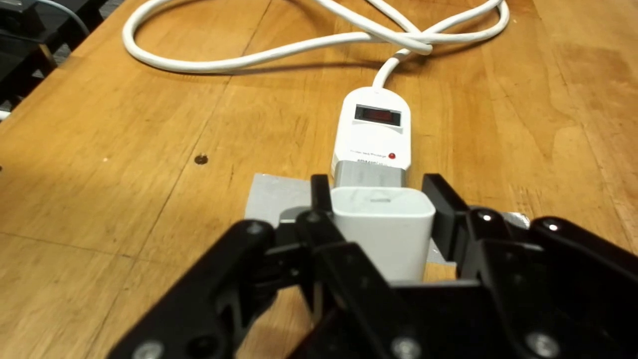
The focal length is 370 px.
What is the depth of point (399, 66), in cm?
35.2
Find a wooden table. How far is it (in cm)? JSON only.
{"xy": [125, 150], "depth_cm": 26.5}
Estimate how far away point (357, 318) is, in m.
0.074
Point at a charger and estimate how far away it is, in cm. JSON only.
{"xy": [386, 225], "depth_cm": 14.9}
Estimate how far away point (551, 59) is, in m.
0.380
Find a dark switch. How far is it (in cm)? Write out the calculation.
Pixel: (378, 114)
Endpoints: (355, 111), (400, 119)
Apparent size = sqrt((400 - 355)^2 + (119 - 111)^2) = 46 px
Real size: about 3.2 cm
Distance from the camera = focal length * real size / apparent size = 370 * 3.2 / 46 = 25.7 cm
